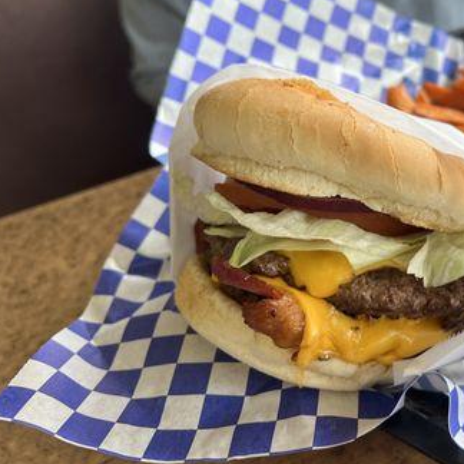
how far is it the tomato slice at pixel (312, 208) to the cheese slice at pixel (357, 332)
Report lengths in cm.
approx. 4.9 centimeters
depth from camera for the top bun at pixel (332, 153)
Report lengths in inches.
approx. 14.8 inches
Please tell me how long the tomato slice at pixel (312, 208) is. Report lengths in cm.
approx. 7.9 centimeters
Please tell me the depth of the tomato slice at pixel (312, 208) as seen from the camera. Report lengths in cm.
approx. 39.3 centimeters
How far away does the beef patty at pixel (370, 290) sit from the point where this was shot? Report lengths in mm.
approx. 395 millimeters
